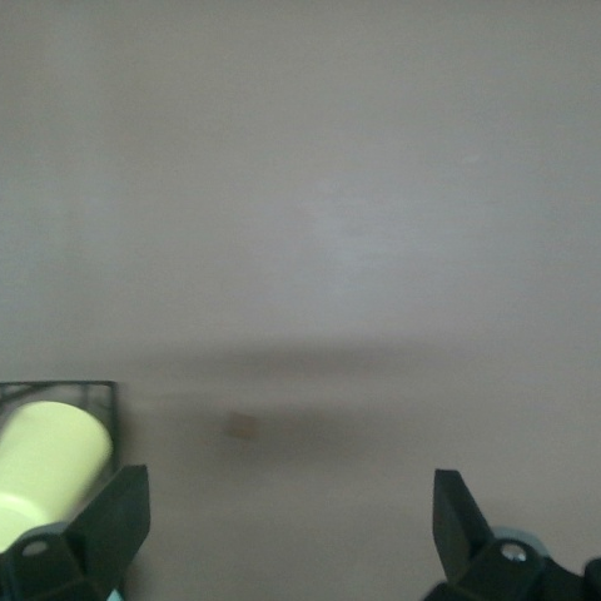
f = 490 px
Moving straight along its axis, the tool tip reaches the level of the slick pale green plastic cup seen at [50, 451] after 0.17 m.
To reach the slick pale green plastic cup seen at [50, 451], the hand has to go left.
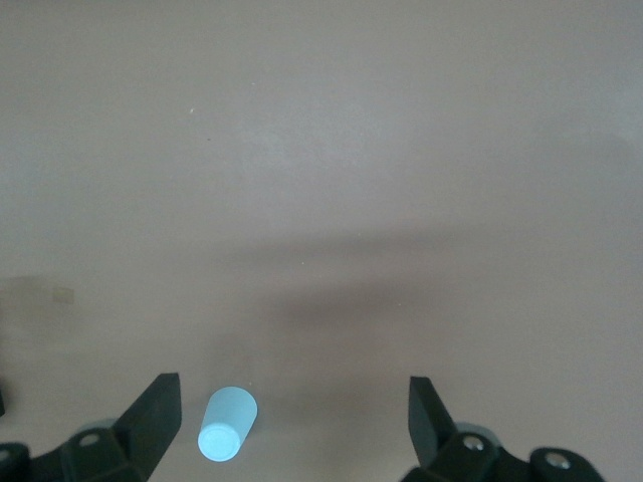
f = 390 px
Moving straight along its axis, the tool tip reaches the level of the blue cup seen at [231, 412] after 0.35 m.
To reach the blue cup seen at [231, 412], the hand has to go left.
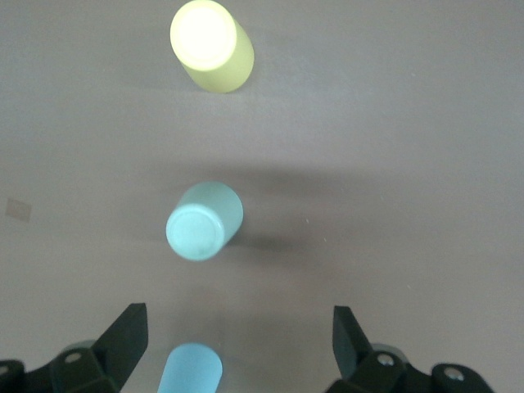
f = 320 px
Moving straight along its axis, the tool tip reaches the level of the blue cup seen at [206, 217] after 0.13 m.
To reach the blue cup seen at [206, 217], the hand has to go left.
